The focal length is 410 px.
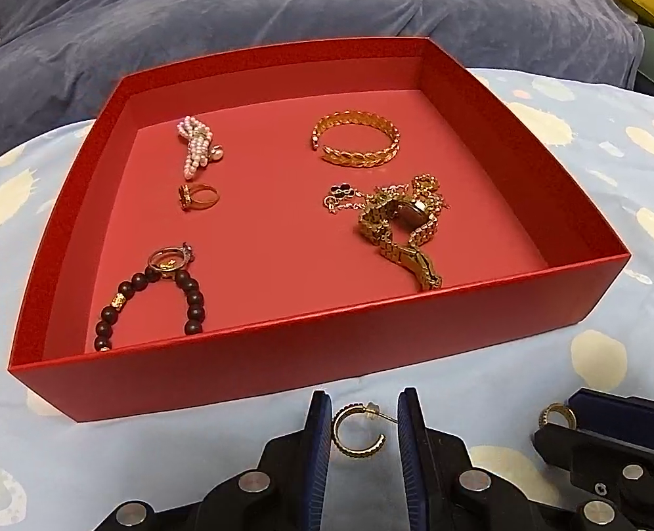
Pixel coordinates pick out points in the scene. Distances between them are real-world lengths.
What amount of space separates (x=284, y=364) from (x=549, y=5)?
3.468 ft

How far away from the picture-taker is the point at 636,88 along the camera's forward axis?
820 mm

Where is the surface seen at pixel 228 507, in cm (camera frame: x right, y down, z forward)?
(-2.0, 4.6, 6.7)

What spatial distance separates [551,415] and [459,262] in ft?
0.284

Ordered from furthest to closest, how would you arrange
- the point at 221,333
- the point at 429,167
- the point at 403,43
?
the point at 403,43
the point at 429,167
the point at 221,333

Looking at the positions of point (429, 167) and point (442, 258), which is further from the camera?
point (429, 167)

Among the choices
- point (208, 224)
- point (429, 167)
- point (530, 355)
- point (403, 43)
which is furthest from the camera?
point (403, 43)

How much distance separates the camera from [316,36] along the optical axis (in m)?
0.679

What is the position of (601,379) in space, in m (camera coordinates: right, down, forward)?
(0.124, 0.050, 0.149)

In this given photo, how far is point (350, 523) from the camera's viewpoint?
0.118m

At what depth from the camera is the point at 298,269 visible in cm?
19.3

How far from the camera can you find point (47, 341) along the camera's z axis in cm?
13.6

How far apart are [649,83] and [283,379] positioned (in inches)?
48.04

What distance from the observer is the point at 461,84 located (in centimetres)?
24.4

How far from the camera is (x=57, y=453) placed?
13.2 cm

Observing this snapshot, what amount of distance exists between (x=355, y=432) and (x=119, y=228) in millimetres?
175

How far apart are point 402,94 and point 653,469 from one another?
307mm

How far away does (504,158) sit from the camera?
21.5cm

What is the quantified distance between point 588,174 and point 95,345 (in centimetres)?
32.7

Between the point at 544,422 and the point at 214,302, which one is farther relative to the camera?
the point at 214,302

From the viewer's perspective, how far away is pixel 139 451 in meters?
0.136

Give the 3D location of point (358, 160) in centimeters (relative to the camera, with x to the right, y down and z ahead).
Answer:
(1.8, -6.4, 24.1)

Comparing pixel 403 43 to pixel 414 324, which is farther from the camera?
pixel 403 43
